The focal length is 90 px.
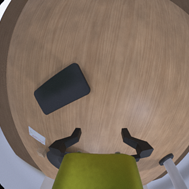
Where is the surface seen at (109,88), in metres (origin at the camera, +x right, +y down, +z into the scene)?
(0.032, -0.014, 0.182)

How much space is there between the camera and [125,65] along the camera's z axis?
165 millimetres

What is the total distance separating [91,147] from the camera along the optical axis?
23.5cm

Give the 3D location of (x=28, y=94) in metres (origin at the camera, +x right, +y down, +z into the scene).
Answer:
(-0.206, -0.001, 0.213)

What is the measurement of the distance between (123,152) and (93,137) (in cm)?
12.6

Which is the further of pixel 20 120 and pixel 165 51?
pixel 20 120

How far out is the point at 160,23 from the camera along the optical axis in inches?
4.64

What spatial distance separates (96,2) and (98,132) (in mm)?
351

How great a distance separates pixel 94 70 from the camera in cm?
17.6

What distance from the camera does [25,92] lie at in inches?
8.41

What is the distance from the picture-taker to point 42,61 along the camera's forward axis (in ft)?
0.598

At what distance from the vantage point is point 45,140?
0.257m

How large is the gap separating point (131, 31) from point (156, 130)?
0.934 ft

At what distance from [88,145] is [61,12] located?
0.395 metres

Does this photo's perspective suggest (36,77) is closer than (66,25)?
No

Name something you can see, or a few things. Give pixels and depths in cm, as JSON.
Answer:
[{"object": "card", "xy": [37, 135], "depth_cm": 25.8}, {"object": "cube", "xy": [42, 152], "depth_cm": 25.5}, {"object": "phone", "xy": [62, 89], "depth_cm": 18.6}]

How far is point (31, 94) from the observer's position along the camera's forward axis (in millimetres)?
212

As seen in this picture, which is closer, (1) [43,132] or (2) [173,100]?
(2) [173,100]
